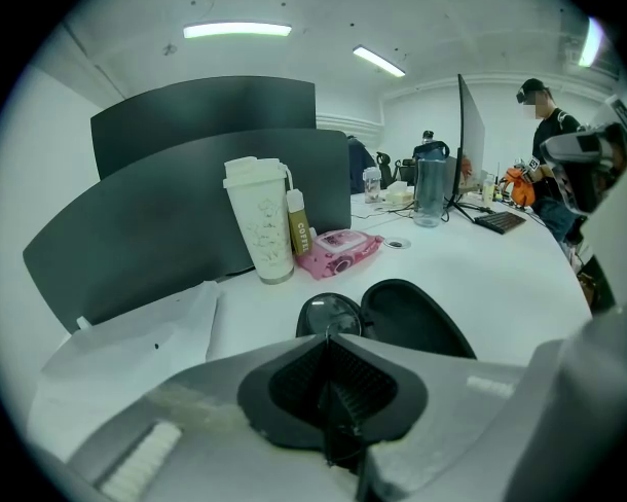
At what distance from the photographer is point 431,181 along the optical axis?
35.4 cm

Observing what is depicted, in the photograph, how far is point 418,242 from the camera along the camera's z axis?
335 millimetres

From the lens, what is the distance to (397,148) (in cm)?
278.9

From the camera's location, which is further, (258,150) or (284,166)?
(258,150)

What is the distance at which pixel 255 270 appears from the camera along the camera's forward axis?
31.2 centimetres

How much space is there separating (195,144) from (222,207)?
0.364 feet

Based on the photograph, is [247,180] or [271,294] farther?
[271,294]

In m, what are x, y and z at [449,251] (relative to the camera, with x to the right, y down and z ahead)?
(0.306, -0.001, 0.278)

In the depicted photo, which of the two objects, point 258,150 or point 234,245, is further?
point 234,245

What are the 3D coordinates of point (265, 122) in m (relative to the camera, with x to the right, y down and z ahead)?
(-0.127, -0.334, 0.331)

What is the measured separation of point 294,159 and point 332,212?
139 millimetres

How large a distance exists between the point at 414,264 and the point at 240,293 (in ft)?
1.056

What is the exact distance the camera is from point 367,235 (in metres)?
0.320

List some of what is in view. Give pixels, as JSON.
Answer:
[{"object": "glasses case", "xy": [421, 318]}]

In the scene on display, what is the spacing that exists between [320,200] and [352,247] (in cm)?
12.1

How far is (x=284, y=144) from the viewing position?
9.57 inches

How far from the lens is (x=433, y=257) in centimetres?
26.9

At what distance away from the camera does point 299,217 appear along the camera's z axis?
8.91 inches
